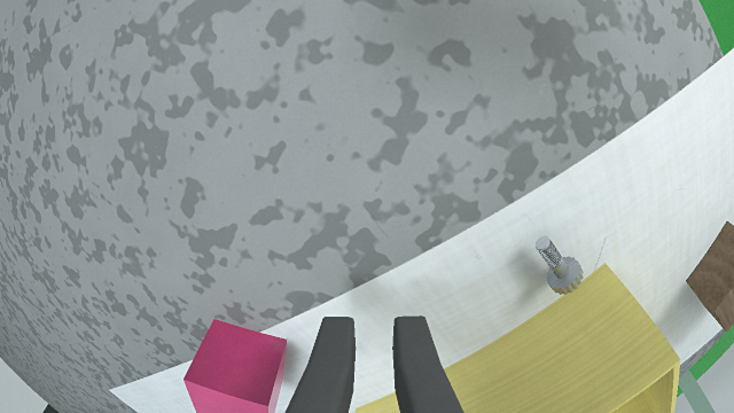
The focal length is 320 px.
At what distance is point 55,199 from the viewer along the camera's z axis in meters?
0.10

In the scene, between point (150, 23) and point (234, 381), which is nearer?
point (150, 23)

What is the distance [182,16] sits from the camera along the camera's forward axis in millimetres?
75

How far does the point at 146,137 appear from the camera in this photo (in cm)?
9.2

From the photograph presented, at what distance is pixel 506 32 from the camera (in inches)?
2.97

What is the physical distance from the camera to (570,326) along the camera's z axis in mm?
103

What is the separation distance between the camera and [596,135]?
0.284 ft

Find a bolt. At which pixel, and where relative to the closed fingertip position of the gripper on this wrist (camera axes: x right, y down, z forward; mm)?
(563, 272), offset (69, -17, 3)

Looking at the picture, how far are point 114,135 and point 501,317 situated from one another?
0.17m

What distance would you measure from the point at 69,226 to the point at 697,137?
0.30 metres

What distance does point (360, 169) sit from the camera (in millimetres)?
96

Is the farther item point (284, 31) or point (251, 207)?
point (251, 207)

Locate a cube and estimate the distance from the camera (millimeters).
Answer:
(236,371), 108 millimeters

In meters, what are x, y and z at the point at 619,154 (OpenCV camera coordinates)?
(0.091, -0.019, 0.088)

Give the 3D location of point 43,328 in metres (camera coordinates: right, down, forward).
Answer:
(-0.299, 0.113, 0.166)

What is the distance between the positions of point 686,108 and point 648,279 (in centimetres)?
8.6

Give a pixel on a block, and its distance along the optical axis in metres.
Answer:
(711, 278), 0.097 metres

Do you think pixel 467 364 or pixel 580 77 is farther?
pixel 467 364

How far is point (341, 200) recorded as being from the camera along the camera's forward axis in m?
0.10

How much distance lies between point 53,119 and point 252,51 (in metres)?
0.11
